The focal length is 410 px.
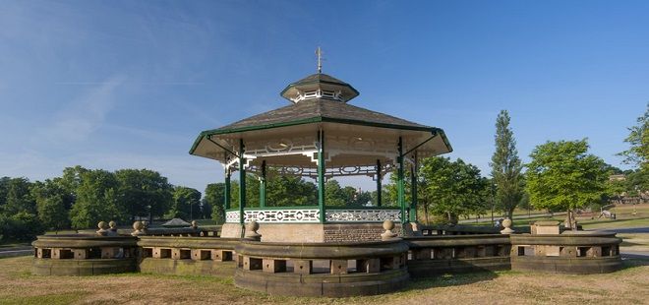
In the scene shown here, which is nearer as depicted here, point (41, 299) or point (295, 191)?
point (41, 299)

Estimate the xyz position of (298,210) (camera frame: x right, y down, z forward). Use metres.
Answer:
(-0.99, 2.19, 15.64)

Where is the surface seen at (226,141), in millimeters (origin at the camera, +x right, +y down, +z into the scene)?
(-4371, -505, 18391)

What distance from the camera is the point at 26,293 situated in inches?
422

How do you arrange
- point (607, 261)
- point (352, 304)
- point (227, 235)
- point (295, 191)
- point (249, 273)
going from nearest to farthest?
1. point (352, 304)
2. point (249, 273)
3. point (607, 261)
4. point (227, 235)
5. point (295, 191)

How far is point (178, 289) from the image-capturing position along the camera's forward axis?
10969mm

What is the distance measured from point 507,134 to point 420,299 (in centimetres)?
5980

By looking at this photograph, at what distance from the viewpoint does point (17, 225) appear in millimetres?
54094

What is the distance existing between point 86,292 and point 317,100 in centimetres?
1290

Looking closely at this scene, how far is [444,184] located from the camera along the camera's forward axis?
4641 centimetres

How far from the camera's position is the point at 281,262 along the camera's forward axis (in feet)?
35.5

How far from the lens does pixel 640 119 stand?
34.7 metres

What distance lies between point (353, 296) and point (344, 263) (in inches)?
32.5

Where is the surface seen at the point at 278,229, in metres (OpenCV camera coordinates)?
(-1.76, 2.97, 15.82)

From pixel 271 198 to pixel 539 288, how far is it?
150 ft

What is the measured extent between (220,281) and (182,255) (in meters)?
2.58

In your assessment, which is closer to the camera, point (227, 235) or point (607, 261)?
point (607, 261)

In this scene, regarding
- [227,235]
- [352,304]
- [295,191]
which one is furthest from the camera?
[295,191]

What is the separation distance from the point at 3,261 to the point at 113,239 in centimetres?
899

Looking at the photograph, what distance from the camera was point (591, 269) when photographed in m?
13.6

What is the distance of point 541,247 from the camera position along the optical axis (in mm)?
14242

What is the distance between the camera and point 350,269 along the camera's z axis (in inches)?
450
